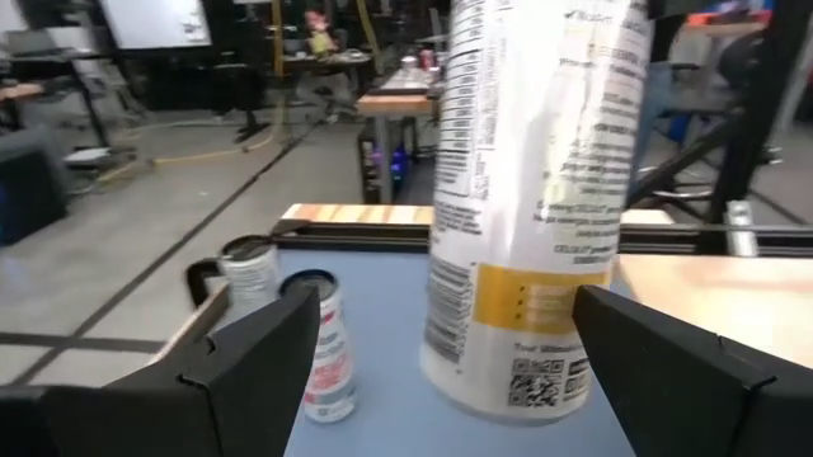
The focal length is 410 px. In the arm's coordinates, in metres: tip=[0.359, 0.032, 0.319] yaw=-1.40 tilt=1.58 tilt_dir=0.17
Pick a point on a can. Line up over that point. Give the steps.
Can: pixel (543, 102)
Where the gripper would land: (449, 368)
Error right in the picture ~ 0.025 m
Error up in the picture ~ 0.010 m
Picture right, in the arm's axes = (cos(yaw), sin(yaw)) = (cos(-1.40), sin(-1.40)) = (0.170, -0.985)
Picture up, in the arm's axes = (-sin(yaw), cos(yaw)) = (0.985, 0.170)
Move = error right * picture right + error up * picture up = 0.025 * (0.170, -0.985) + 0.010 * (0.985, 0.170) = (0.014, -0.023) m
Target = tip + move = (0.359, 0.032) + (0.014, -0.023) = (0.373, 0.009) m
Distance to move = sqrt(0.014**2 + (-0.023)**2) = 0.027 m
Lined up already (within 0.02 m)? 0.027 >= 0.02, so no
